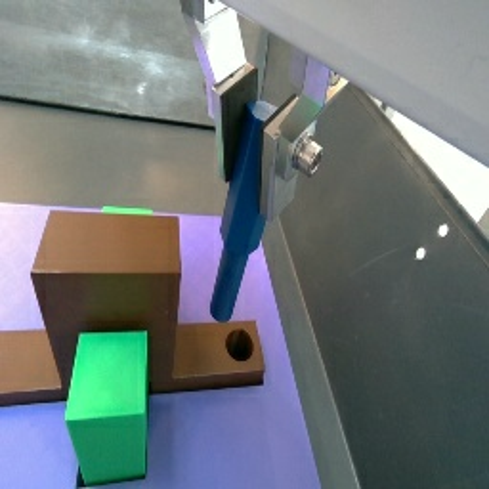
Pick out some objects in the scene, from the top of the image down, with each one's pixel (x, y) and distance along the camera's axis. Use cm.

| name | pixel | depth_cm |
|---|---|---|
| brown block | [90, 272] | 12.3 |
| brown block | [207, 356] | 19.2 |
| brown block | [29, 373] | 16.1 |
| green block | [106, 415] | 11.7 |

